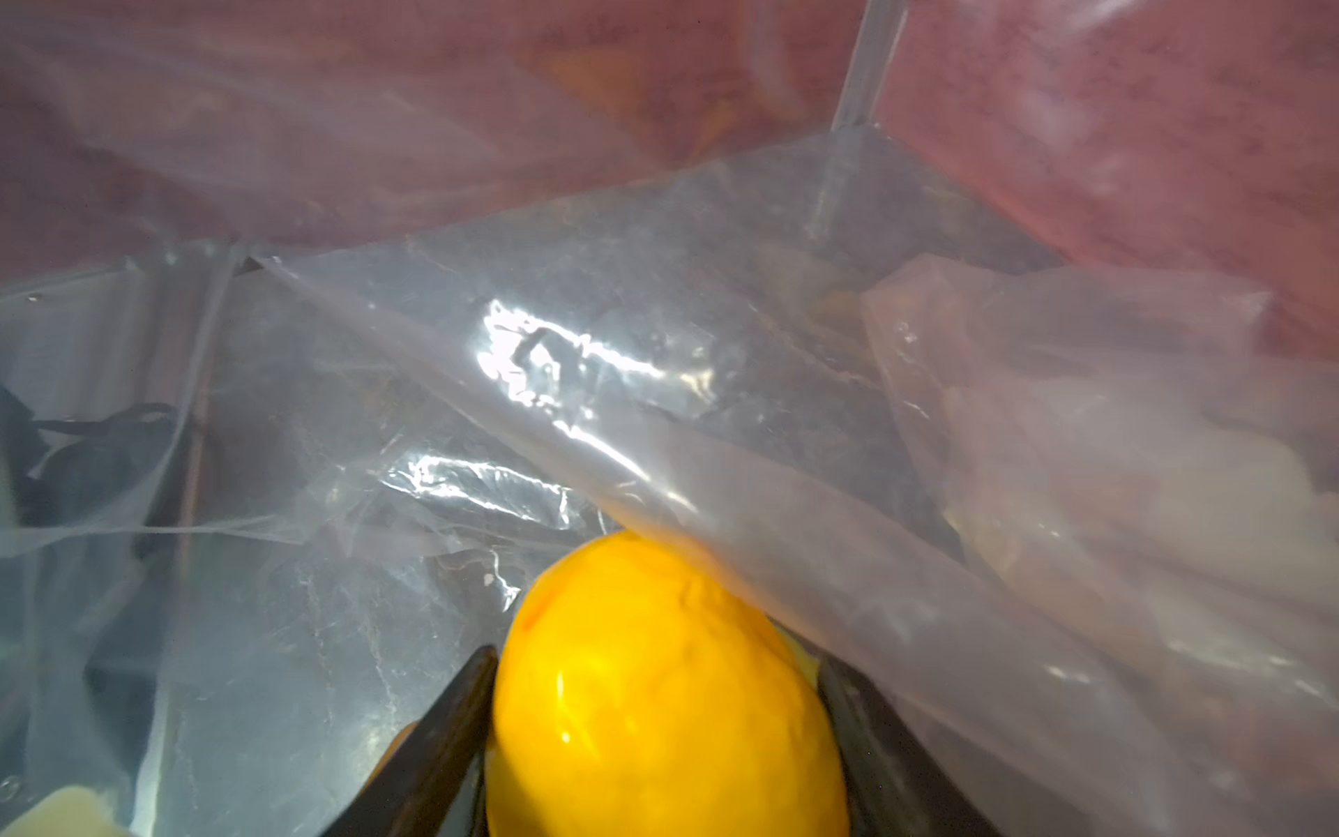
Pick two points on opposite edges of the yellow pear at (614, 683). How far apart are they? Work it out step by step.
True size ≈ 5.5 cm
Edge pixels: (495, 683), (815, 683)
Size in pixels = 815 − 495 = 320 px
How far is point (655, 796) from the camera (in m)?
0.064
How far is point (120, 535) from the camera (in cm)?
27.0
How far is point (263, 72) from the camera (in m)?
0.375
